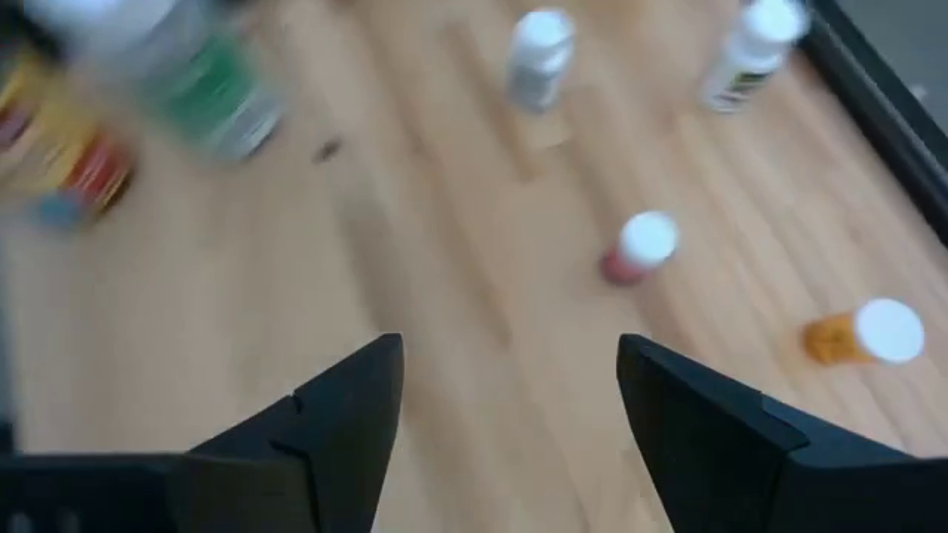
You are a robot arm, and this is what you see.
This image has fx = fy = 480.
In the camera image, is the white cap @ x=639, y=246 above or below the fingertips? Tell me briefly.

The white cap @ x=639, y=246 appears above the fingertips in the camera image.

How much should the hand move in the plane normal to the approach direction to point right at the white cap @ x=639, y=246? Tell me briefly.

Move the gripper 111 mm right and 51 mm down.

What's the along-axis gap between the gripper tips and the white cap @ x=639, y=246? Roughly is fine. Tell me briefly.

Estimated 238 mm.

